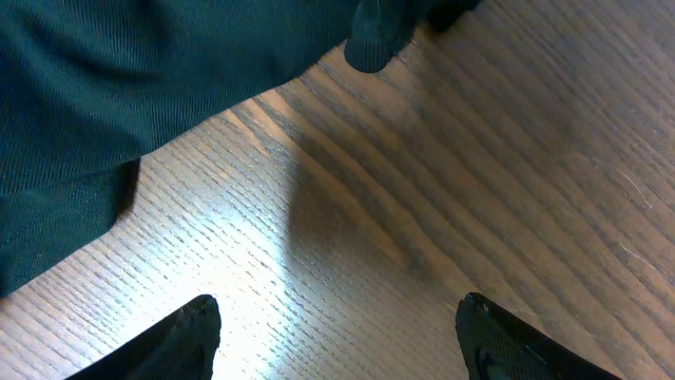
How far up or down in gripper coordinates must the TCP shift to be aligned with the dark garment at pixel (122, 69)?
up by 5.8 centimeters
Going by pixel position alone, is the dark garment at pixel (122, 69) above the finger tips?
yes
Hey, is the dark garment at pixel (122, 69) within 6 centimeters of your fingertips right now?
no
